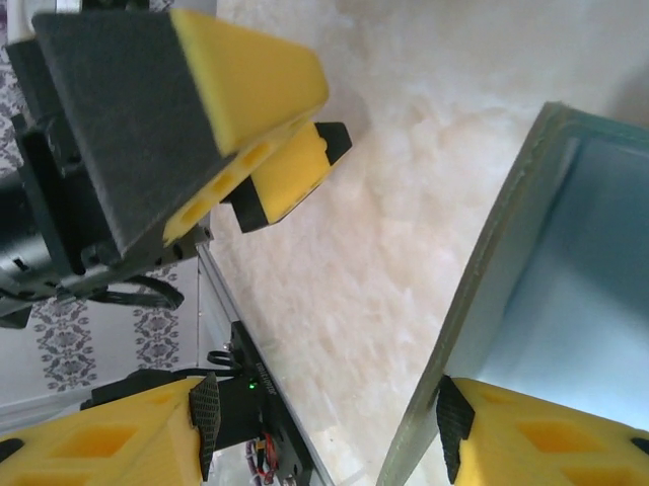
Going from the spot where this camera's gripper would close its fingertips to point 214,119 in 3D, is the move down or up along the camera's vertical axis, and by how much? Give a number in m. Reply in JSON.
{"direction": "up", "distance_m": 0.064}

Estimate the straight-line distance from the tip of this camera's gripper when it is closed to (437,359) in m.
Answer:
0.027

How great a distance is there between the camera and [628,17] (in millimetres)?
107

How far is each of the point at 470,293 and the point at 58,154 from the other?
4.08 inches

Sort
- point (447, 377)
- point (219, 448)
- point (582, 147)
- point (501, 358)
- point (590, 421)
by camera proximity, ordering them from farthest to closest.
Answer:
point (219, 448)
point (501, 358)
point (582, 147)
point (447, 377)
point (590, 421)

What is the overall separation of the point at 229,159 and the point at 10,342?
62.6 centimetres

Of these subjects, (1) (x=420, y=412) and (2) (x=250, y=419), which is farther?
(2) (x=250, y=419)

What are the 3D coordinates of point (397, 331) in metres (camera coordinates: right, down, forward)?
(0.038, 0.044, 0.209)

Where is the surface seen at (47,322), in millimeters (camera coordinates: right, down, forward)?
(-393, 107, 559)

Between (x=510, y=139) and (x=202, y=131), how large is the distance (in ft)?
0.353

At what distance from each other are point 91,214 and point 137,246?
0.021 metres

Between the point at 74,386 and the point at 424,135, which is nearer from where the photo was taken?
the point at 424,135

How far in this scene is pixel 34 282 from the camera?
161mm

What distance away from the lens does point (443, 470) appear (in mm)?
187

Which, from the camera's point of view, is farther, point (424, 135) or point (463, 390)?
point (424, 135)

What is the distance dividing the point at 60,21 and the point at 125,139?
30 millimetres

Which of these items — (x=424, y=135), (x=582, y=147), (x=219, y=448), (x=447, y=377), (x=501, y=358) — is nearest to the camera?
(x=447, y=377)

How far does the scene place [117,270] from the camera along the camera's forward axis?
103 millimetres

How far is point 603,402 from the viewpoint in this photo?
119mm

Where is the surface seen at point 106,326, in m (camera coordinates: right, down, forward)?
(-0.336, 0.122, 0.610)

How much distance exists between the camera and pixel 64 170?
0.324 ft

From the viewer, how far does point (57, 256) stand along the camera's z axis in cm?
10.2

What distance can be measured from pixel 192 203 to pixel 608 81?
12.1cm

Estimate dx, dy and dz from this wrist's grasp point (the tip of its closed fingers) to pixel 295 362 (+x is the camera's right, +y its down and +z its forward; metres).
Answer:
(-0.025, 0.061, 0.238)

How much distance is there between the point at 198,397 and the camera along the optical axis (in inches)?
3.21

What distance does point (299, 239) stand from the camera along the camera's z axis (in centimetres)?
30.4

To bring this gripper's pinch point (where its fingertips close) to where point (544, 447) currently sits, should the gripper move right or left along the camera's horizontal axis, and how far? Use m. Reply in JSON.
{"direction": "right", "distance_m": 0.039}
